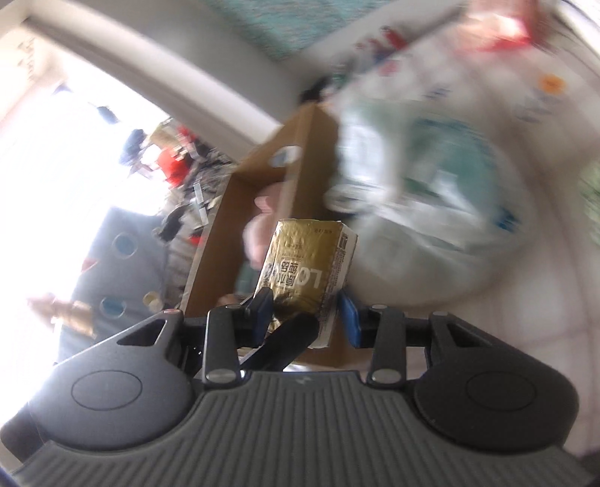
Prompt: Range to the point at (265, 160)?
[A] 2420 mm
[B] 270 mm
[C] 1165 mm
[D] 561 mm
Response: [D] 561 mm

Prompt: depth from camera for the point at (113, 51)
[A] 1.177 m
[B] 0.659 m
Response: [A] 1.177 m

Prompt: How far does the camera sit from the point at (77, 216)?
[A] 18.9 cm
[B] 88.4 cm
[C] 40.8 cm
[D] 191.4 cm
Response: [D] 191.4 cm

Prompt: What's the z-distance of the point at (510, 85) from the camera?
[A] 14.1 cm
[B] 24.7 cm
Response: [B] 24.7 cm

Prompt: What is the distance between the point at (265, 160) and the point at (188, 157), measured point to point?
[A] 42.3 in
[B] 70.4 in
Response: [B] 70.4 in

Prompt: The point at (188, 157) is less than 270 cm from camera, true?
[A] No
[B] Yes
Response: [B] Yes

